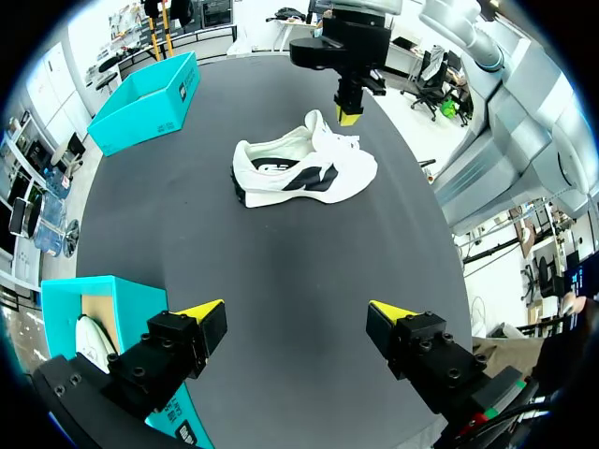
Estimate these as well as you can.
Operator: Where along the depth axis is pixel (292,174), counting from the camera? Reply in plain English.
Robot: Pixel (292,174) sits about 306 millimetres away.
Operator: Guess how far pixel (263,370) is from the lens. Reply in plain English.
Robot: I'd say 259 millimetres.
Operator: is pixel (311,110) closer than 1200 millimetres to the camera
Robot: Yes.
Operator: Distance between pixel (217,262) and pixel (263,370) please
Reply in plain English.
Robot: ~201 millimetres
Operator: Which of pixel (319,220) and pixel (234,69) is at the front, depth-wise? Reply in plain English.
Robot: Looks like pixel (319,220).
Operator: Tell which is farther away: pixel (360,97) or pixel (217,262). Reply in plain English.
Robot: Pixel (217,262) is the more distant one.
